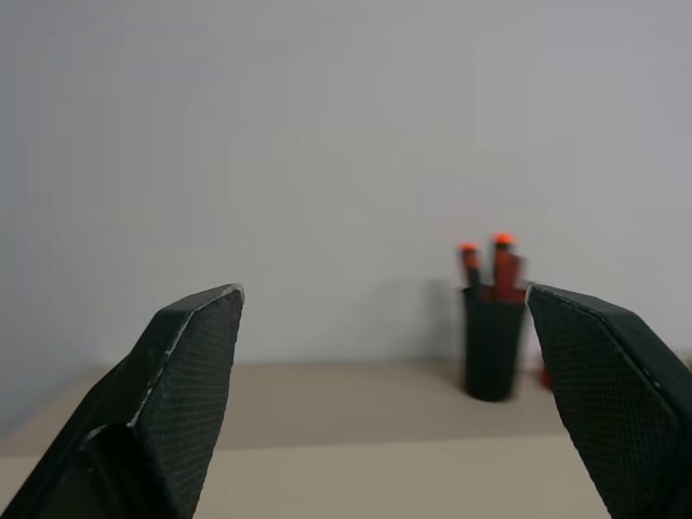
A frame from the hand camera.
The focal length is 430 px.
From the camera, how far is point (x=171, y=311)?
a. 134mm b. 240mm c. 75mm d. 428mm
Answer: c
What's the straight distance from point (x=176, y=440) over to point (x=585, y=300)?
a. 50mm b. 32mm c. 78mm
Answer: c
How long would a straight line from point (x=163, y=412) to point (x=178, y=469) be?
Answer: 12mm
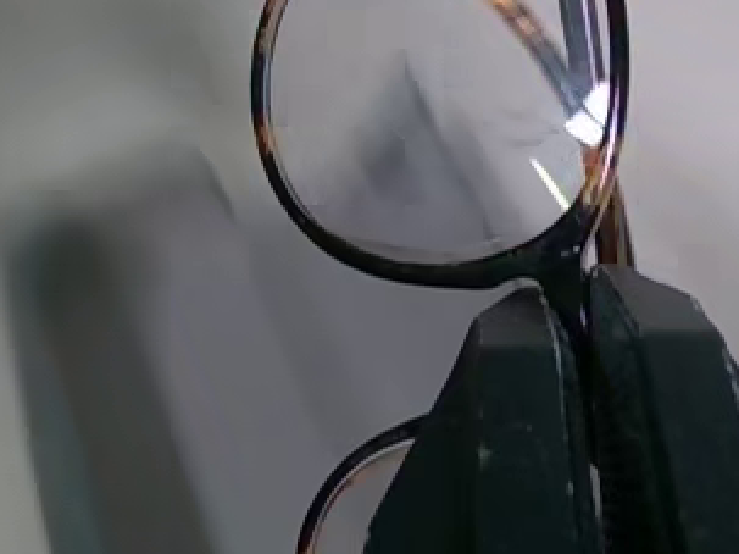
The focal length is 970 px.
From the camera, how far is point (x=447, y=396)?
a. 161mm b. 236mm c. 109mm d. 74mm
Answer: d
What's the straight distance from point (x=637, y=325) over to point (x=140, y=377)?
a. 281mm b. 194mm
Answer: b
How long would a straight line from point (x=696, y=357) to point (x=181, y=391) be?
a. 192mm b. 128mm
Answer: a
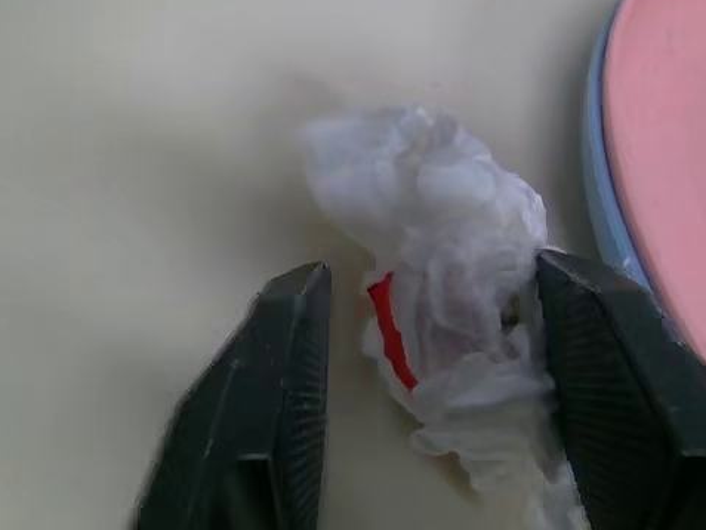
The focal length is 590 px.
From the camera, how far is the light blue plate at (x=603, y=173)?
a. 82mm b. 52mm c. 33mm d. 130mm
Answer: d
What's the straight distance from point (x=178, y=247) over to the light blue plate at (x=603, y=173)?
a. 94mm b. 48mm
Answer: a
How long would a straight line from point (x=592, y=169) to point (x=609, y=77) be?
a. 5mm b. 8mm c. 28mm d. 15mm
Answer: c
